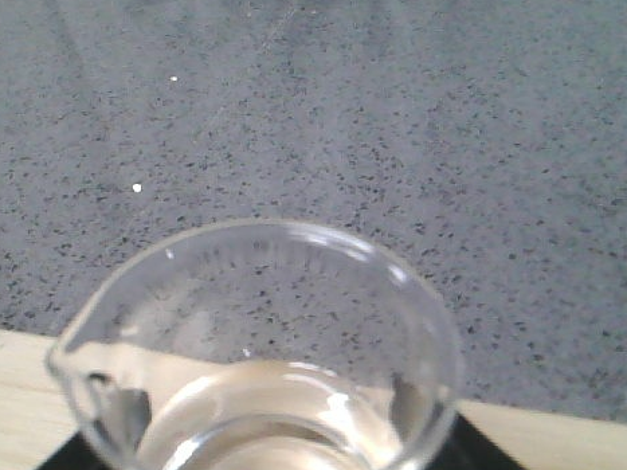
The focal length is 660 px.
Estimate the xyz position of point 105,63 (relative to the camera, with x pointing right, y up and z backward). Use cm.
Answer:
(-11.5, 9.4, -36.2)

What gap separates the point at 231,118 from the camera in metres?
0.301

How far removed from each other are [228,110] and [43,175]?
0.088 m

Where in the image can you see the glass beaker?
(259, 403)

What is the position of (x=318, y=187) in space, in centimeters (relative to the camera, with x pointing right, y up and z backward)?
(0.2, 1.8, -25.2)

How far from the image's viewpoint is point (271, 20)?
391mm

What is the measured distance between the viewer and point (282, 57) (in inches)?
13.74

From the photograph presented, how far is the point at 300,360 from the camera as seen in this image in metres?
0.186

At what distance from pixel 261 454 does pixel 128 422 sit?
0.021m

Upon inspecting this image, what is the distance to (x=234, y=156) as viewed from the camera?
10.80 inches

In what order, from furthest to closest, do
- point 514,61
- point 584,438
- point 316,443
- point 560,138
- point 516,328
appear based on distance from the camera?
point 514,61 → point 560,138 → point 516,328 → point 584,438 → point 316,443

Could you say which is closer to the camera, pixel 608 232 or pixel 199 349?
pixel 199 349

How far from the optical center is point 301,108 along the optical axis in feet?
0.998

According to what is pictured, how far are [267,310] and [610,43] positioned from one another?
0.764 feet

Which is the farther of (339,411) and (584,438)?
(584,438)

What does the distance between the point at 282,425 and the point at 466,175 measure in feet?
0.548

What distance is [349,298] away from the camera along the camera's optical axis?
19.9cm

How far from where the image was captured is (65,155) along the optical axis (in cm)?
28.6
